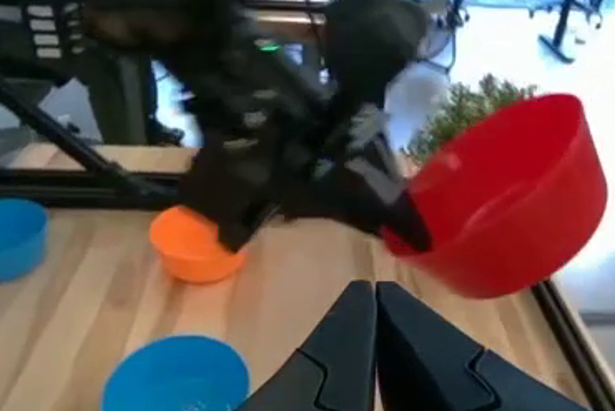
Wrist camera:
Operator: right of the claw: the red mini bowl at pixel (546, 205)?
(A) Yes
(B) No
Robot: (A) Yes
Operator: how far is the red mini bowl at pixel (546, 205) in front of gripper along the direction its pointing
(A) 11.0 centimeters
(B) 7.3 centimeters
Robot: (A) 11.0 centimeters
